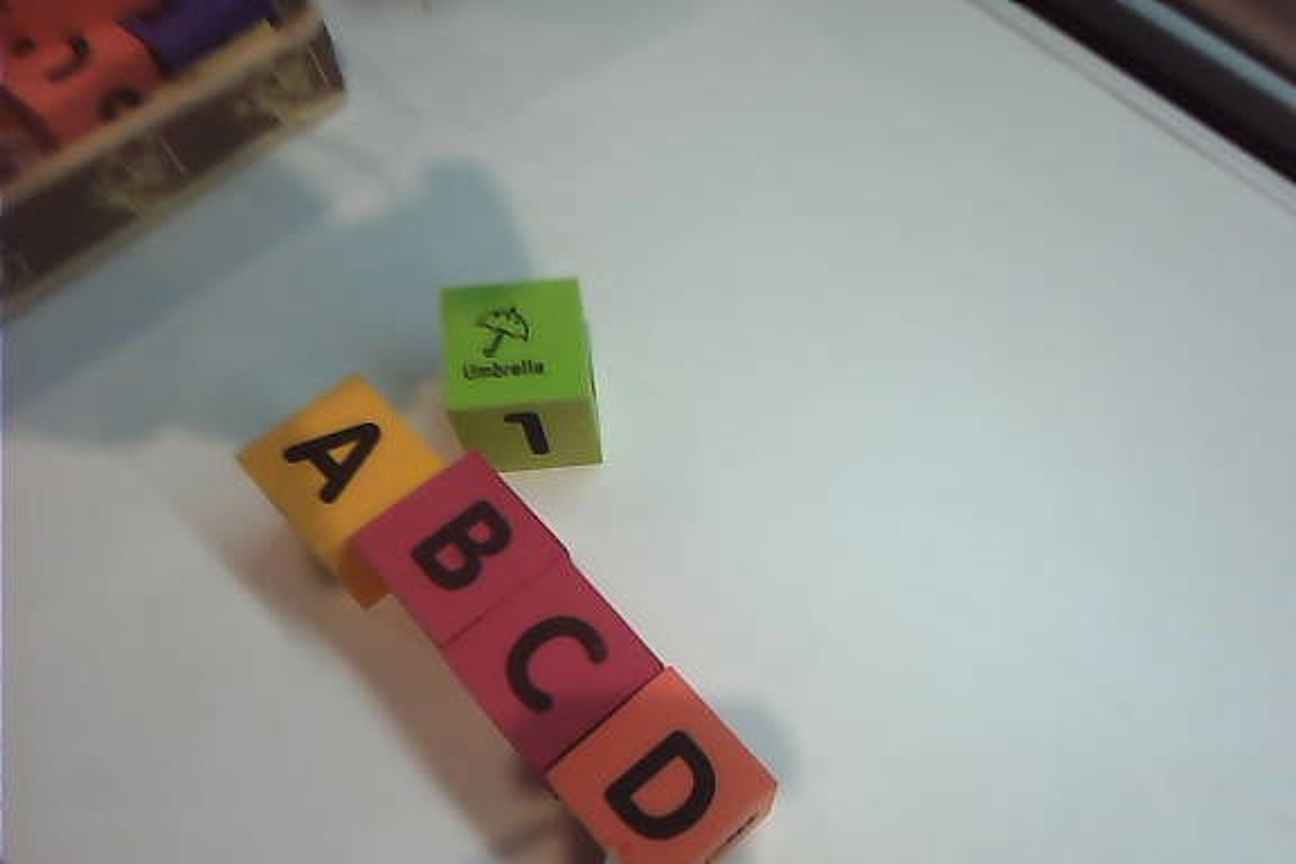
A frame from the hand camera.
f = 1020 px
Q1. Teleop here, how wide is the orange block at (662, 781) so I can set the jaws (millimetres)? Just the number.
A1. 50

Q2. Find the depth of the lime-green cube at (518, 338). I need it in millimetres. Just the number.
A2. 369

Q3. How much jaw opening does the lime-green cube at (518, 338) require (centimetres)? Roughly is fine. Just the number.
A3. 5

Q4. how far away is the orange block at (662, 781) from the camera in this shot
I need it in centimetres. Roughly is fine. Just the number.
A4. 31

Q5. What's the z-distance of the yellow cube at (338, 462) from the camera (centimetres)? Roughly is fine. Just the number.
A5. 35

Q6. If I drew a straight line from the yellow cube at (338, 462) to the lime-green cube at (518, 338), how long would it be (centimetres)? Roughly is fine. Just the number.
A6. 8

